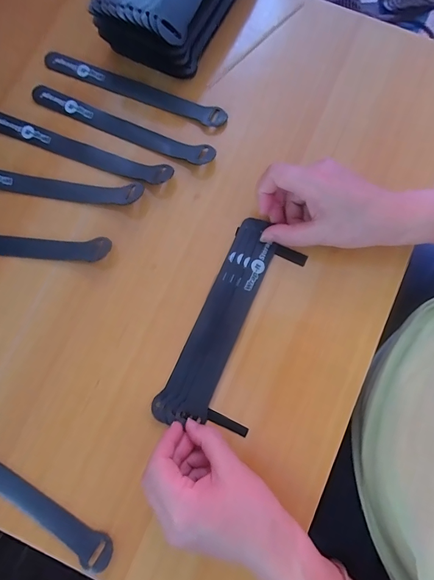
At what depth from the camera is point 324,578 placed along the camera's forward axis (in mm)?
236

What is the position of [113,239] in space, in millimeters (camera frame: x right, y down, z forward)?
(-101, -49, 345)

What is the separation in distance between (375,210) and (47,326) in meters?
0.302

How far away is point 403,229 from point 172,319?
208mm

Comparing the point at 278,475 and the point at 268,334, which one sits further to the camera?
the point at 268,334

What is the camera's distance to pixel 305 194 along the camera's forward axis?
28.6cm

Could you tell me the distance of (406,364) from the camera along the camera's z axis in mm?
302

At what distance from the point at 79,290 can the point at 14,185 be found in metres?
0.136

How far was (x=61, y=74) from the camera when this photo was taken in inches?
15.22

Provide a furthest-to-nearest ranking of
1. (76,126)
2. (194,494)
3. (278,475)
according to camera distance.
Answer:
(76,126)
(278,475)
(194,494)

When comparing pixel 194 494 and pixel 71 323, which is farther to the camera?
pixel 71 323

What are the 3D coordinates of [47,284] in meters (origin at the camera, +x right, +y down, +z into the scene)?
(-0.162, -0.006, 0.337)

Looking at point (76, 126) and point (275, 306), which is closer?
point (275, 306)

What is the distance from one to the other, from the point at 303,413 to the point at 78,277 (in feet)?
0.795

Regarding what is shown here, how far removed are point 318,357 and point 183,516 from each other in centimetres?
17.0

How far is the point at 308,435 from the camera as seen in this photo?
1.001 ft

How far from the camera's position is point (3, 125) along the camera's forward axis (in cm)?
37.5

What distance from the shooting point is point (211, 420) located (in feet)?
1.004

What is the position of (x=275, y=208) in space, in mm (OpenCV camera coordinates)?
(54, -74, 320)

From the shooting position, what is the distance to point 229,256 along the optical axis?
33.1 centimetres

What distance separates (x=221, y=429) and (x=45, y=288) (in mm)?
211

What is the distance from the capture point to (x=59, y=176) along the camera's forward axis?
36.0 cm

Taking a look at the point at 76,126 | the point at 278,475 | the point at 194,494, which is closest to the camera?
the point at 194,494
